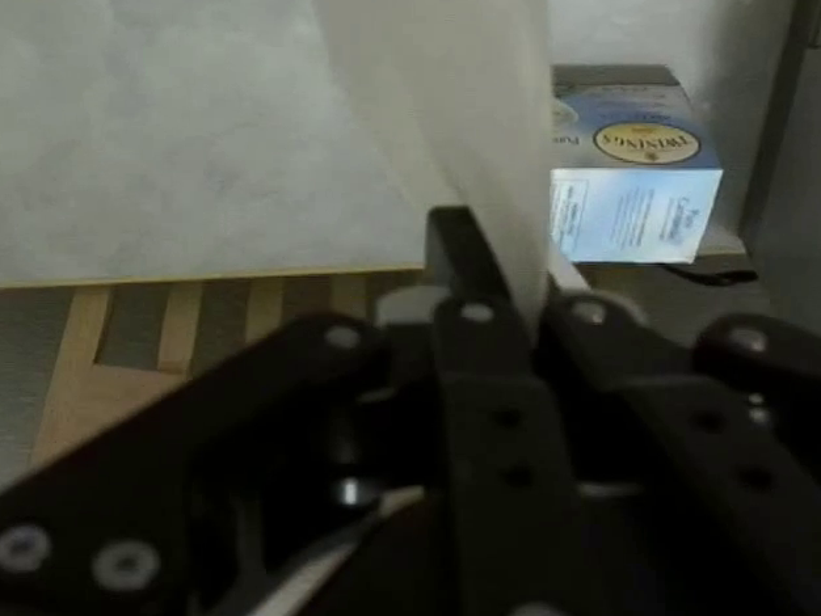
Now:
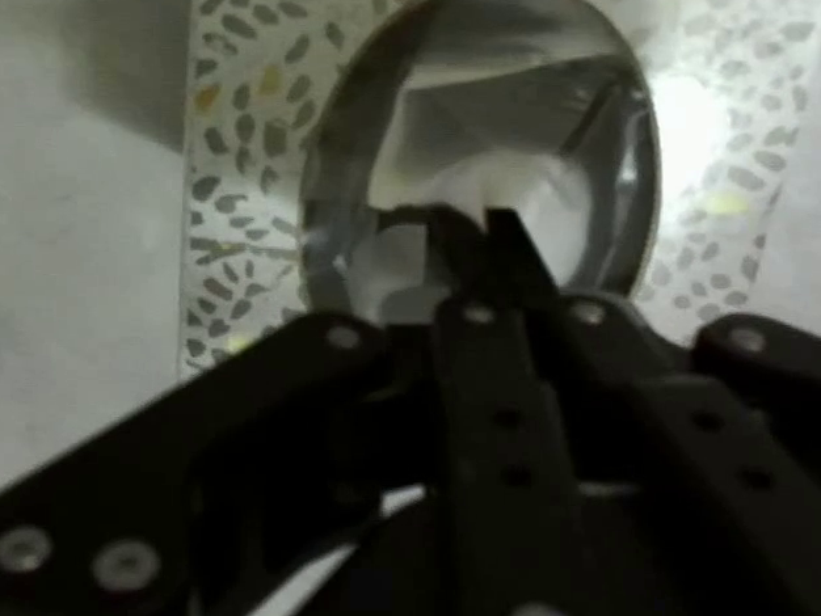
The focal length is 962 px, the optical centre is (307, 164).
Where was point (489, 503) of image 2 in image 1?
on the gripper
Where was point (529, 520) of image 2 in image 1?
on the gripper
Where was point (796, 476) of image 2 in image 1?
on the gripper
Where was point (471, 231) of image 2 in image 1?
on the gripper
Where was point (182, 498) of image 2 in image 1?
on the gripper
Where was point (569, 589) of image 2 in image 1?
on the gripper
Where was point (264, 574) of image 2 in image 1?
on the gripper
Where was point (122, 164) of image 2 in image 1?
out of view
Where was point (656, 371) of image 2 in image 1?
on the gripper
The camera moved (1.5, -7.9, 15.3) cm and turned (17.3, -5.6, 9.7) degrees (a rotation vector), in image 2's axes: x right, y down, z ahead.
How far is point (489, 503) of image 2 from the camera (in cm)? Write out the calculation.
In image 1: it moves with the camera, so can't triangulate
Depth ≈ 8.4 cm
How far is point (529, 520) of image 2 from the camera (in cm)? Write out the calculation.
In image 1: it moves with the camera, so can't triangulate
Depth ≈ 8.1 cm
